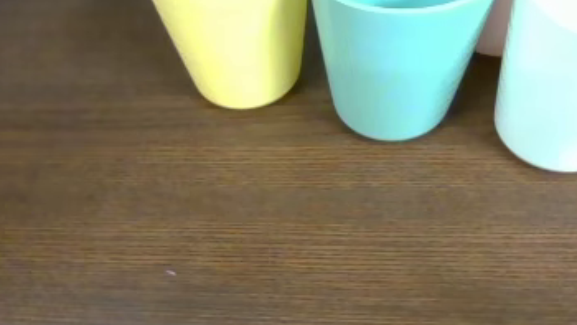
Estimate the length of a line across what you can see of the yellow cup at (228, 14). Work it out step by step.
Real size: about 6.5 cm
Edge pixels: (159, 14), (305, 14)
Apparent size = 305 - 159 = 146 px
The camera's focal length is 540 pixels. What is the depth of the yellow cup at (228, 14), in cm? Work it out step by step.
Depth = focal length * real size / apparent size = 540 * 6.5 / 146 = 24.0 cm
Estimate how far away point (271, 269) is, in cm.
23.1
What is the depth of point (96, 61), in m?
0.309
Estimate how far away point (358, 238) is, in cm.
23.6
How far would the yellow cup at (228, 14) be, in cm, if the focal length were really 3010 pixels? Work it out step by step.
Depth = focal length * real size / apparent size = 3010 * 6.5 / 146 = 134.0 cm
